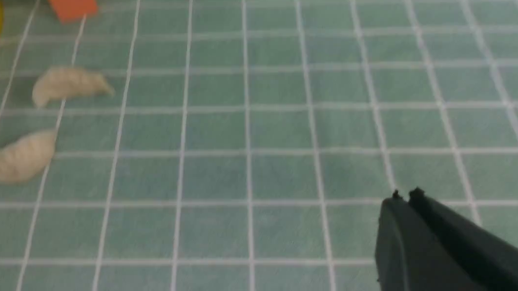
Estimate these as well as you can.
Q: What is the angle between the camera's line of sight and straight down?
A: approximately 30 deg
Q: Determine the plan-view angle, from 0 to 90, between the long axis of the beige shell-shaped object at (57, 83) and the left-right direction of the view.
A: approximately 14 deg
